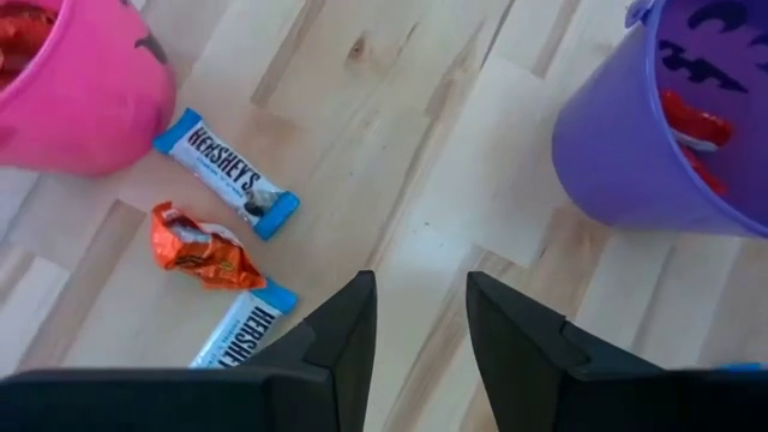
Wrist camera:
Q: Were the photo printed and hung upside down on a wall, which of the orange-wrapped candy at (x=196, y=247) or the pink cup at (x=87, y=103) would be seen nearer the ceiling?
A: the orange-wrapped candy
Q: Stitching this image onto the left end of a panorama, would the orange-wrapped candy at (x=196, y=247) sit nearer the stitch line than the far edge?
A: no
